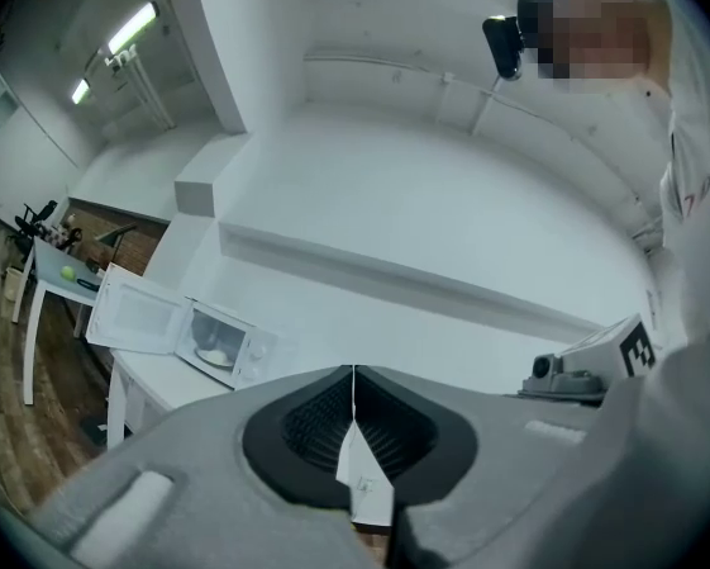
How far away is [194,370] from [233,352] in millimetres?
175

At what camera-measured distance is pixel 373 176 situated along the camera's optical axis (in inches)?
44.12

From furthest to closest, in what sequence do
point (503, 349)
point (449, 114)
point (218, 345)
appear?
1. point (449, 114)
2. point (503, 349)
3. point (218, 345)

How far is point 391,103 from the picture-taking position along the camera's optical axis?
1.372 m

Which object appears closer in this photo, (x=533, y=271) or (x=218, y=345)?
(x=218, y=345)

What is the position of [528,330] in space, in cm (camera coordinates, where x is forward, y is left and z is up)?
(96.4, -110.8, -31.0)

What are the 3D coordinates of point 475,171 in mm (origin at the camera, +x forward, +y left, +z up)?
(1193, -937, 868)

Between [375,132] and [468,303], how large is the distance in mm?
1483

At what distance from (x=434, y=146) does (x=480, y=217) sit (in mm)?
748

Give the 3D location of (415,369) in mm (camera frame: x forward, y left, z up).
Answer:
(913, -307, -436)

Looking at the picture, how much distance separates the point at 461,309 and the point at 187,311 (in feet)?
4.394

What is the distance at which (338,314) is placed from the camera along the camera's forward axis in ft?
3.289

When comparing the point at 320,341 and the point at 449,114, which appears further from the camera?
the point at 449,114

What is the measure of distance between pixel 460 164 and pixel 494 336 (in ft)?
4.165

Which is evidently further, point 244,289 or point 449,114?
point 449,114

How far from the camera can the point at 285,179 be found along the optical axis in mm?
1107

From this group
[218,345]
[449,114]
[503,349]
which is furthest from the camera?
[449,114]

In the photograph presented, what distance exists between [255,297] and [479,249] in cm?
131.5

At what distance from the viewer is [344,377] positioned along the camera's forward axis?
99 millimetres

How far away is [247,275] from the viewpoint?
1.066 metres

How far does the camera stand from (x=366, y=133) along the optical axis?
129.2cm

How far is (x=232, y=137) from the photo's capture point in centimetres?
102.8

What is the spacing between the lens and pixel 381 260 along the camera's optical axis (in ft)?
3.096
